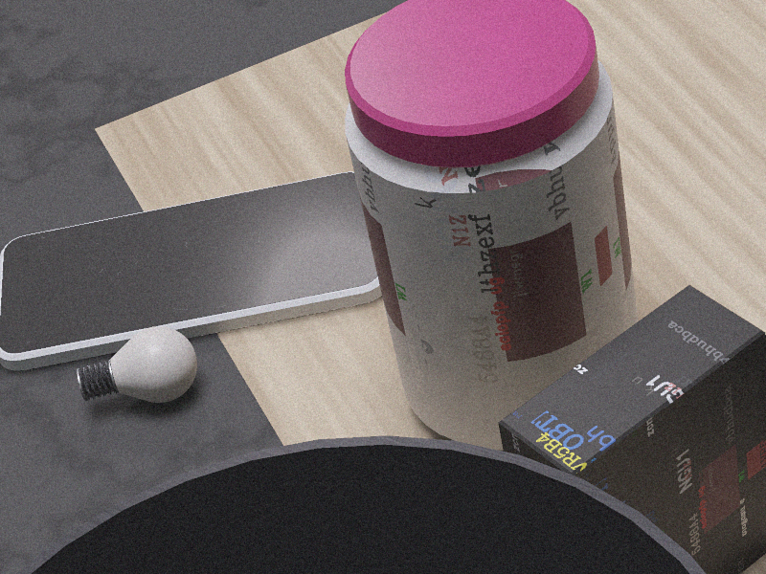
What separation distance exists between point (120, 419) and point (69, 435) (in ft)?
0.059

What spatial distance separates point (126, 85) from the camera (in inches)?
32.86

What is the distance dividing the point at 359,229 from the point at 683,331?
205mm

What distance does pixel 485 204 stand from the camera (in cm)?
57.2

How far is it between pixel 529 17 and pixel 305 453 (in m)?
0.161

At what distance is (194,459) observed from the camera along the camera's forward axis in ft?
2.199

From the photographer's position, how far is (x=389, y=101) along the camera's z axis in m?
0.573

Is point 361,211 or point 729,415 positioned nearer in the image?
point 729,415

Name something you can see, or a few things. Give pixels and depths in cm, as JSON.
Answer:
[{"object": "phone", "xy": [185, 271], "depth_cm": 72.8}]

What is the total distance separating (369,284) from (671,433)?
0.629ft

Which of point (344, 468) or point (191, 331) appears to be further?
point (191, 331)

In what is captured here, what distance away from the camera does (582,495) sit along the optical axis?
0.480 m

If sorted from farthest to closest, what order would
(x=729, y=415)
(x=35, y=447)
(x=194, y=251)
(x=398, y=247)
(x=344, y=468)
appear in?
(x=194, y=251) > (x=35, y=447) > (x=398, y=247) > (x=729, y=415) > (x=344, y=468)

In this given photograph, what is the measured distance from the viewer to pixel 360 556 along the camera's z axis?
20.85 inches

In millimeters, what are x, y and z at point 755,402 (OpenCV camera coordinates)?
(102, 32, 558)

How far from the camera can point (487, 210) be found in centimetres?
57.4

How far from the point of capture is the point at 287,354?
2.296ft

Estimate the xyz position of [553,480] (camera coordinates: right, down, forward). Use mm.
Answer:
(41, 46, 484)
